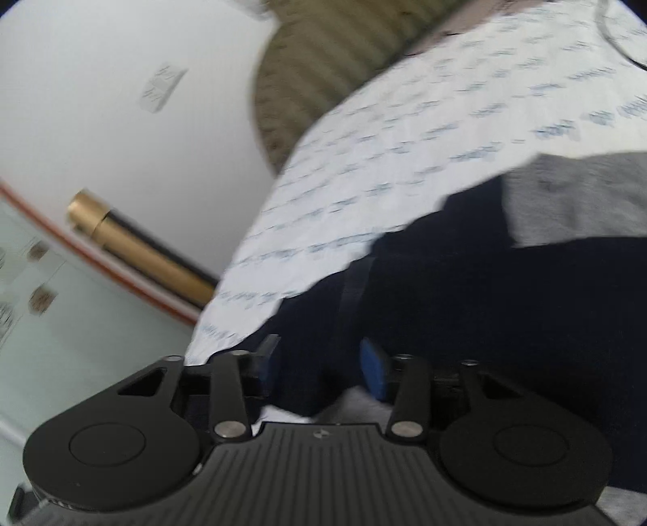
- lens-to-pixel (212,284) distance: 92.9 cm
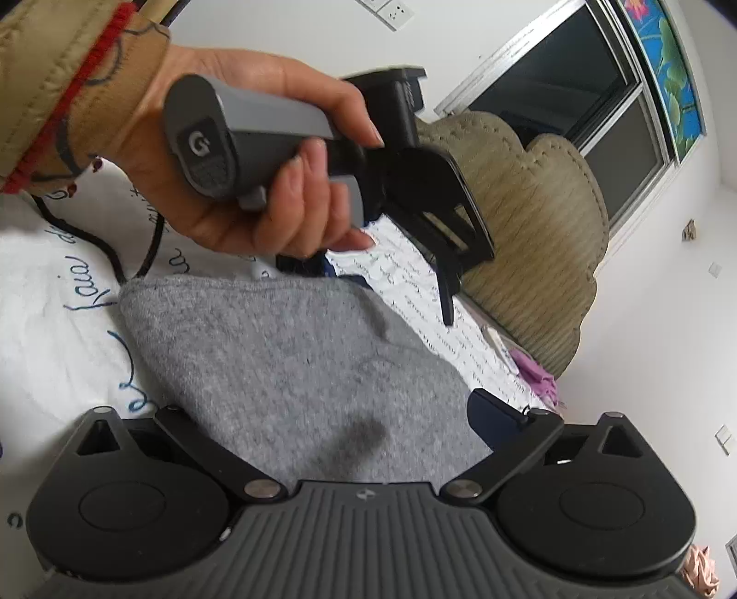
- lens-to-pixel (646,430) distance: 141.0 cm
